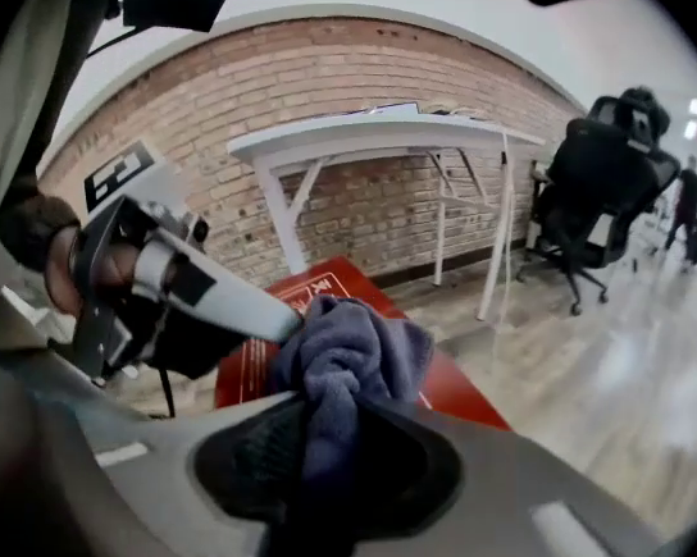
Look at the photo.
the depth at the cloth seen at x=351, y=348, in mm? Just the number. 102
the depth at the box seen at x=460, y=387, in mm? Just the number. 103
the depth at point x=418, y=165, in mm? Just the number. 926
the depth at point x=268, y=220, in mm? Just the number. 863
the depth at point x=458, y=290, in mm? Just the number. 1054
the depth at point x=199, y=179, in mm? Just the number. 687
